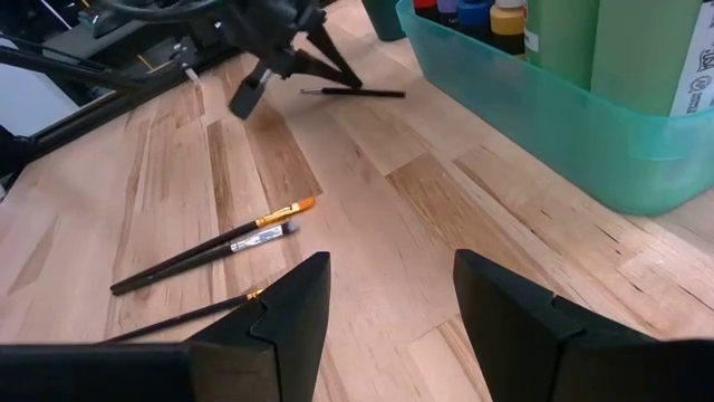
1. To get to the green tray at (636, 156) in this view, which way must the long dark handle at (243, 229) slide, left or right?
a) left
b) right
b
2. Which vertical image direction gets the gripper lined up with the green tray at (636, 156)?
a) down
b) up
b
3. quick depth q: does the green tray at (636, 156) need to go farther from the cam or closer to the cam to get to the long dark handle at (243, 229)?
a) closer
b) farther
b
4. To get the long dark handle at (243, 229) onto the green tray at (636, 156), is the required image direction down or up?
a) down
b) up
b
